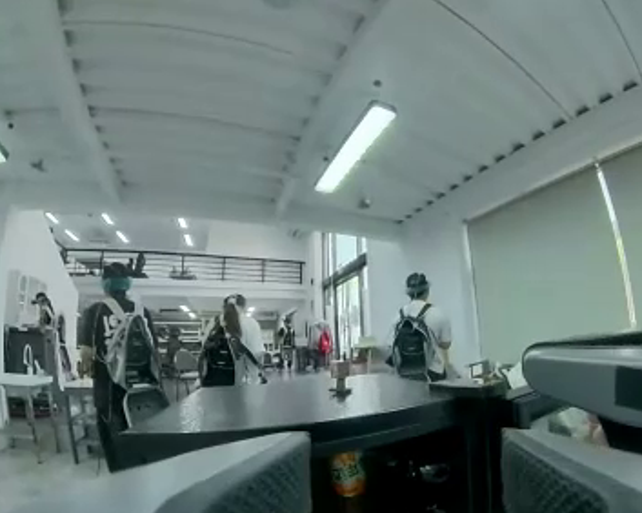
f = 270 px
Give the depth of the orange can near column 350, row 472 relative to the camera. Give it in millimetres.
Roughly 369mm from the viewpoint.
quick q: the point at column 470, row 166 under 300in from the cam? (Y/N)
Y
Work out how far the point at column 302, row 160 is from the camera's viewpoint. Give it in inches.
Estimated at 114.0in.
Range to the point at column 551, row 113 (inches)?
74.4in, roughly.
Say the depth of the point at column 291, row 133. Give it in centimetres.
I'd say 268.6cm.
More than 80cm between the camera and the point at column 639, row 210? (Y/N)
Y
